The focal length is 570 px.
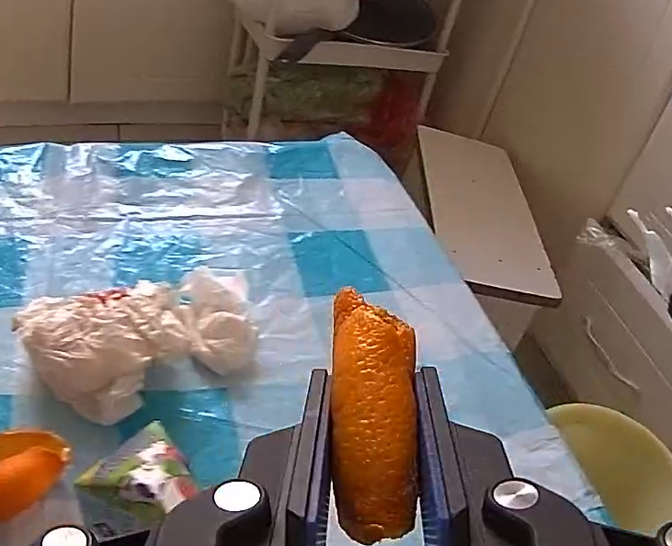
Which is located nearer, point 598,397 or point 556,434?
point 556,434

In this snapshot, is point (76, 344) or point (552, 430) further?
point (552, 430)

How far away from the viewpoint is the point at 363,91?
3.342 feet

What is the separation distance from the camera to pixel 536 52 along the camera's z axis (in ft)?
2.821

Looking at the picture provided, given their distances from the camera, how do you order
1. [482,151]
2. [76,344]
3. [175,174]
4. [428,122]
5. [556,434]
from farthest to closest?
[428,122] → [482,151] → [175,174] → [556,434] → [76,344]

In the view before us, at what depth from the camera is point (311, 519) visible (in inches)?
3.01

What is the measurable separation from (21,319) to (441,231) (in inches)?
21.85

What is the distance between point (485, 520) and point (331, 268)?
0.282m

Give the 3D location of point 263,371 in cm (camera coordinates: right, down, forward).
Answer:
(-3.8, 5.1, 28.8)

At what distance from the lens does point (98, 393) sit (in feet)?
0.752

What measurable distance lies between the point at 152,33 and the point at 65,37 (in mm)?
178

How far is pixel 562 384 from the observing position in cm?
89.9

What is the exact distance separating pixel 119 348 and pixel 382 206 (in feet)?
0.771

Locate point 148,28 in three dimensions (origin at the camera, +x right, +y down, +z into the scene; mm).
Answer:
(-375, -476, 997)

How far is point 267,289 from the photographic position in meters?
0.331

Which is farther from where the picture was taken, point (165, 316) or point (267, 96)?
point (267, 96)

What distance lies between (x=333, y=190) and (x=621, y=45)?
1.849ft

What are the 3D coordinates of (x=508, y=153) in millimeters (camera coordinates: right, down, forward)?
(306, -211, 958)

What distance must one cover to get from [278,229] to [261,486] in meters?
0.296

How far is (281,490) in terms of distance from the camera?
8.3 cm

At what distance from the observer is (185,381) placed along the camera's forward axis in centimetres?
27.2

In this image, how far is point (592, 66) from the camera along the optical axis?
0.749 m

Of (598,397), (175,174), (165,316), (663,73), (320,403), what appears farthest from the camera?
(598,397)
